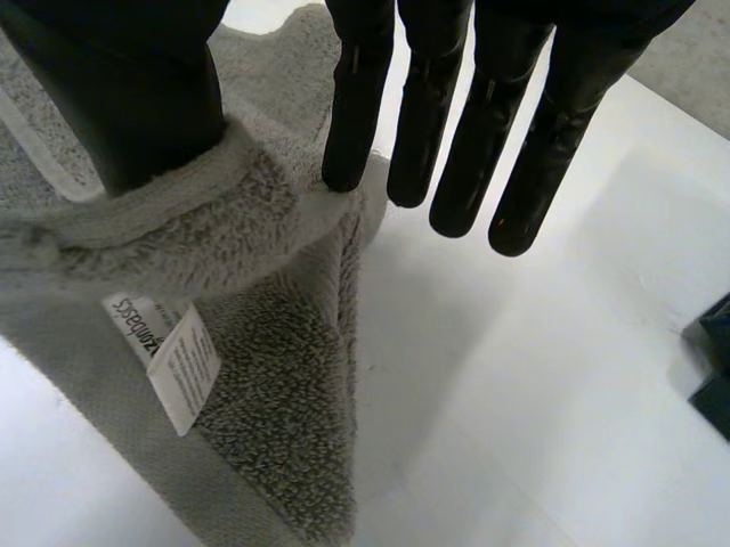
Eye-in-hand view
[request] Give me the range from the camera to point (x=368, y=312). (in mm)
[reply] 203
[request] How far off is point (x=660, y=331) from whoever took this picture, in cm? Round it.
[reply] 26
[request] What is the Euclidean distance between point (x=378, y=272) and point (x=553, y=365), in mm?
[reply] 97
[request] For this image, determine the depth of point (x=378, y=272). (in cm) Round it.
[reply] 22
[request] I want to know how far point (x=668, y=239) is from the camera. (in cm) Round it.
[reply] 32
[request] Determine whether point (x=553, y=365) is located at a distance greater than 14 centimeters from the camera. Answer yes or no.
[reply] yes
